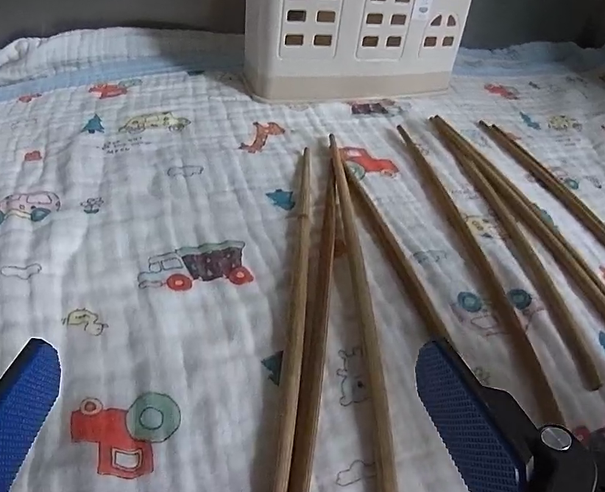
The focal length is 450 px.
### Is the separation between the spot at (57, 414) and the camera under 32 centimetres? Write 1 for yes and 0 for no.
1

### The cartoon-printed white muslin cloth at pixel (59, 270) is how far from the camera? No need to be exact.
20 centimetres

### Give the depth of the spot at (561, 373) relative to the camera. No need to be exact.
19 centimetres

